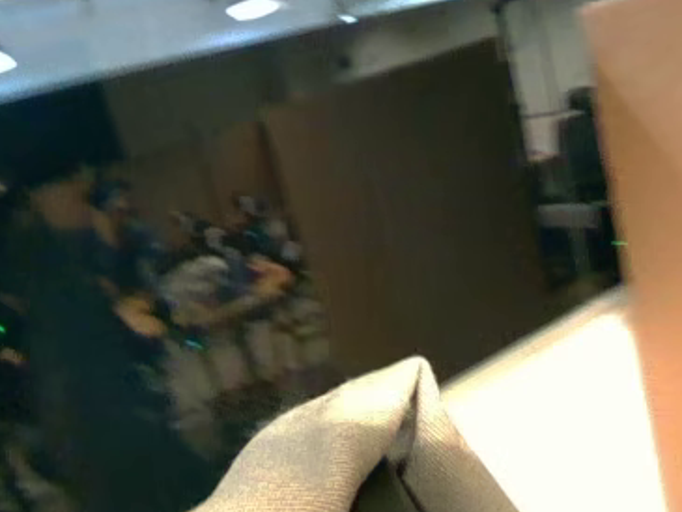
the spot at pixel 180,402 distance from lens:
23.3 inches
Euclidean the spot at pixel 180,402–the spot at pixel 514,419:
15.5 inches
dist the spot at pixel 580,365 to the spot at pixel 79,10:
27.6 inches
